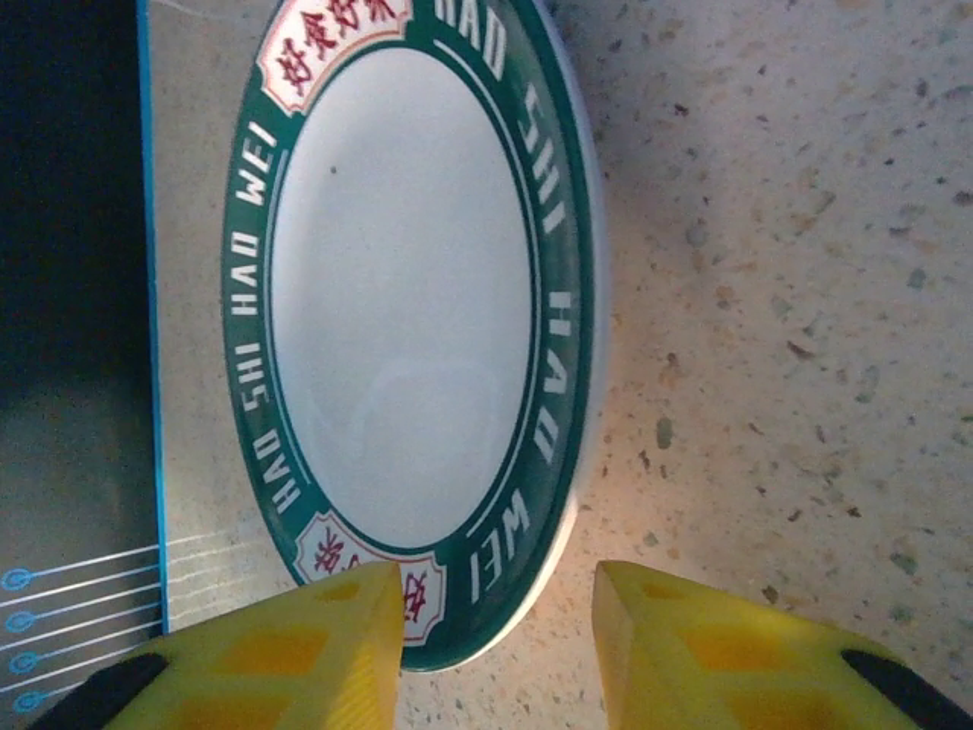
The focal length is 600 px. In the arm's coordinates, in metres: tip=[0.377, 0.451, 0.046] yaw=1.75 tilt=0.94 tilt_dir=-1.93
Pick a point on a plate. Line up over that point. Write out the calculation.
Plate: pixel (417, 259)
Going straight down, the gripper lands at: (545, 575)
Gap right in the picture ≈ -0.055 m
Gap up in the picture ≈ 0.061 m
Picture right, in the arm's axes = (cos(yaw), sin(yaw)) = (cos(1.75), sin(1.75)) = (-0.178, 0.984)
Picture up, in the arm's axes = (-sin(yaw), cos(yaw)) = (-0.984, -0.178)
Move = gap right · picture right + gap up · picture up = -0.055 · (-0.178, 0.984) + 0.061 · (-0.984, -0.178) = (-0.050, -0.065) m
New position = tip + move = (0.377, 0.451) + (-0.050, -0.065) = (0.327, 0.386) m
Distance to move = √((-0.050)² + (-0.065)²) = 0.082 m
Lined up to begin with (within 0.02 m)? 0.082 ≥ 0.02, so no
